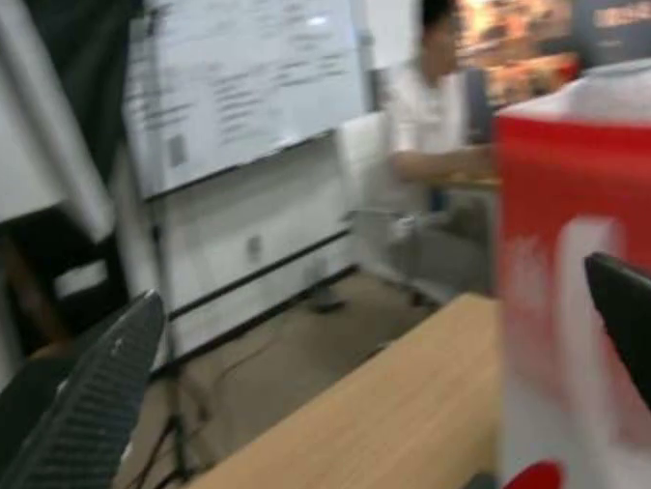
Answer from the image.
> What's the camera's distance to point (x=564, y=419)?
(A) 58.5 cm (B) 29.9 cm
(B) 29.9 cm
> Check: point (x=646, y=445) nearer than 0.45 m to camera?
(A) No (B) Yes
(B) Yes
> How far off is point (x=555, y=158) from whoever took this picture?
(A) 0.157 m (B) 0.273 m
(B) 0.273 m
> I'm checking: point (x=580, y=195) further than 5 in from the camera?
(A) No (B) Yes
(B) Yes
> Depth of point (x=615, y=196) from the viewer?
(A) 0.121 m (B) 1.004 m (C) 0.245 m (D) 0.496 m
(C) 0.245 m
